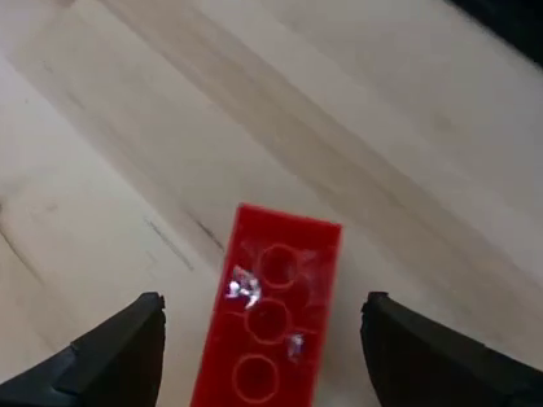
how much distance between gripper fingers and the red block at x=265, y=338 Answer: 13mm
